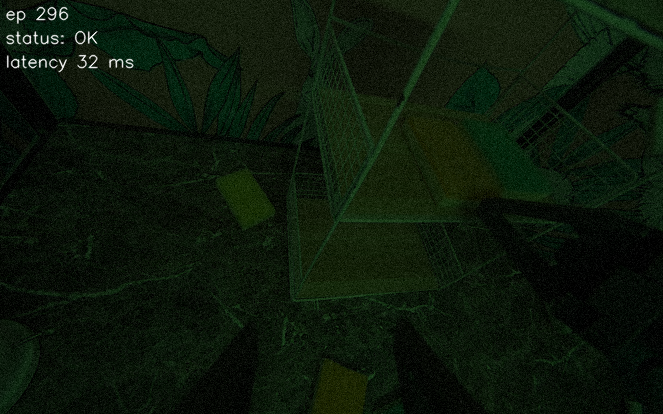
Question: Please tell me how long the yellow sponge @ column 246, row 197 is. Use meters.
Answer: ~0.118 meters

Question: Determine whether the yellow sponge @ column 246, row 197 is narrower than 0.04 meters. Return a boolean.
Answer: false

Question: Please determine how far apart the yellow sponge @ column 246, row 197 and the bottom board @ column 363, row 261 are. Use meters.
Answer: ~0.254 meters

